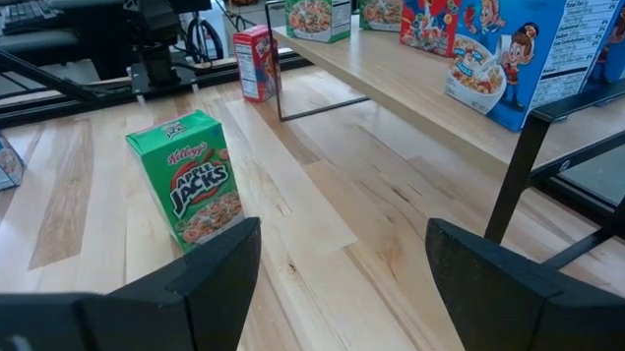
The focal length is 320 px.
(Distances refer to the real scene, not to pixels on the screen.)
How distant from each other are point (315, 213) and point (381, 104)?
0.150 m

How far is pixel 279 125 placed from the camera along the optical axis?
53.3 cm

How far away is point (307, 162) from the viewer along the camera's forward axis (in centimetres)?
44.1

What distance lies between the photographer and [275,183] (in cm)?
40.8

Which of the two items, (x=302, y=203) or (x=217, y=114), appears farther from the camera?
(x=217, y=114)

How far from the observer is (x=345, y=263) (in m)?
0.303

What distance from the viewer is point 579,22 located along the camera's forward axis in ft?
0.526

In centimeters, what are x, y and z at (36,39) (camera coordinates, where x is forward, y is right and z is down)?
(86.5, -74.7, -36.8)

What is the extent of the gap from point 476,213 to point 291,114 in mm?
342

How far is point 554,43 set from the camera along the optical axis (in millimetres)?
162

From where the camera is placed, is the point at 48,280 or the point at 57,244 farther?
the point at 57,244

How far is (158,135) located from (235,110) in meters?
0.334

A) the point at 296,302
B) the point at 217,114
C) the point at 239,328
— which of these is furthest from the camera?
the point at 217,114

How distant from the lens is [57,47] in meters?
0.872

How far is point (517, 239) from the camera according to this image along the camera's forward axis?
31.5 centimetres

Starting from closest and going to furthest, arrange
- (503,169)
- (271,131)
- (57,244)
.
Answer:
(503,169), (57,244), (271,131)

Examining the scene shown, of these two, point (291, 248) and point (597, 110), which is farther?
point (291, 248)

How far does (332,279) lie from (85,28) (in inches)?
39.44

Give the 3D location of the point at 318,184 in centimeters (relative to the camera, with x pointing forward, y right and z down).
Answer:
(40.2, 0.8, 1.1)

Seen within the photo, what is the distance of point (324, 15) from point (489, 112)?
253 millimetres

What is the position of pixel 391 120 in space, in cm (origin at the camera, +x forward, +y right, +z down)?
(52.8, 13.1, -9.2)

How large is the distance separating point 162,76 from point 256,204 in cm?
43.8

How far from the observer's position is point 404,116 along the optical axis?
24.0cm
